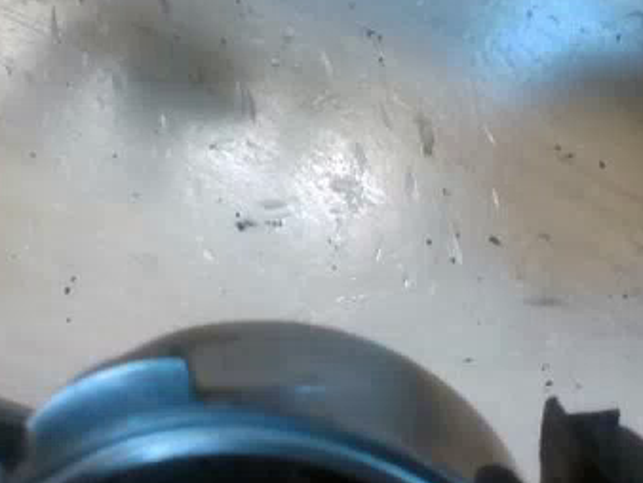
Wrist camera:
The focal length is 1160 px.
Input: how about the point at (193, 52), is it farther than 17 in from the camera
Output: No
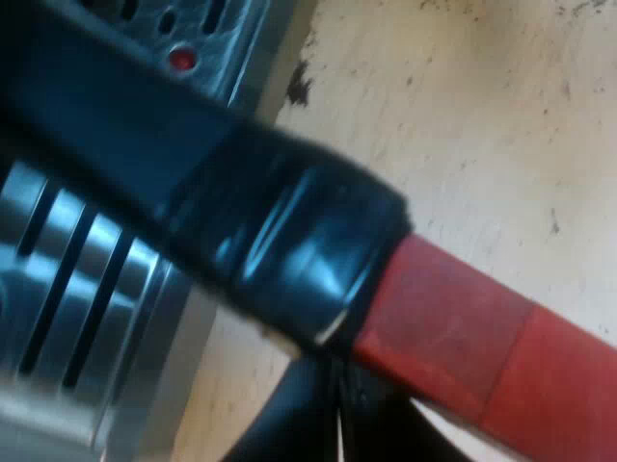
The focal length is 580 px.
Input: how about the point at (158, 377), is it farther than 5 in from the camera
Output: Yes
